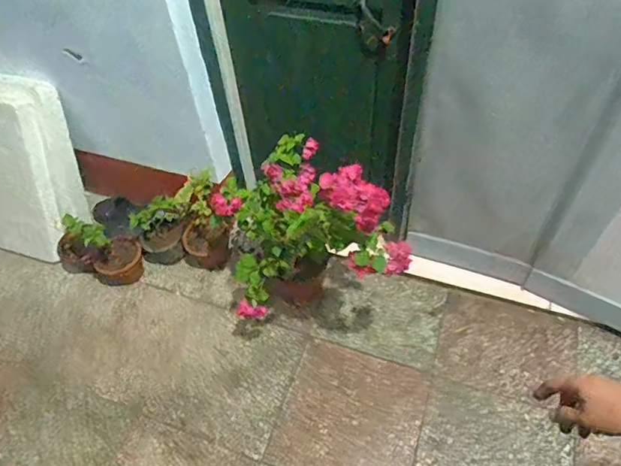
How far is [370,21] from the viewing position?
44.27 inches

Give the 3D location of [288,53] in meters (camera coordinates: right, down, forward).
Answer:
(-0.064, -0.521, 1.338)

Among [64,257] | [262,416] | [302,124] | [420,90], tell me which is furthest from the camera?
[64,257]

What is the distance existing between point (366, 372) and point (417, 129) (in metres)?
0.755

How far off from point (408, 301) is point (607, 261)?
62.0 cm

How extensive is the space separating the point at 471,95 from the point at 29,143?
1400 millimetres

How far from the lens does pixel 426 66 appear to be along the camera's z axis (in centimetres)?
115.3

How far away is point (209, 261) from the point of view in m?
1.720

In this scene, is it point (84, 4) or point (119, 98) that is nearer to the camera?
point (84, 4)

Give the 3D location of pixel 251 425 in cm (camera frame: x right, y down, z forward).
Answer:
(-17.3, 56.6, 135.1)

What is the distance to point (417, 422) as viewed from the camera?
1345 millimetres

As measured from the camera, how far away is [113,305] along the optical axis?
1.656 m

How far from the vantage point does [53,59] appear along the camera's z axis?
4.805 ft

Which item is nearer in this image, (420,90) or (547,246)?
(420,90)

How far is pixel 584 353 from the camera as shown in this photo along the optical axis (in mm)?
1456

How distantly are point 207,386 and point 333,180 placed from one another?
86.9 centimetres

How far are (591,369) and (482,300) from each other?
0.371 meters

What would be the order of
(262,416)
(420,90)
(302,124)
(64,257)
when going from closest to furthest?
(420,90) → (262,416) → (302,124) → (64,257)

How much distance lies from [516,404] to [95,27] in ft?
5.366

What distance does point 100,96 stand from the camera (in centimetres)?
151.2

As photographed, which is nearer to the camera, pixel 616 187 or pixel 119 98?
pixel 616 187

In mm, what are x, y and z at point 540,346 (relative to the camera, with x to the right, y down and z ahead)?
(731, 360, 1475)

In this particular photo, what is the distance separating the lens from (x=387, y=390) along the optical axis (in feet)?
4.608
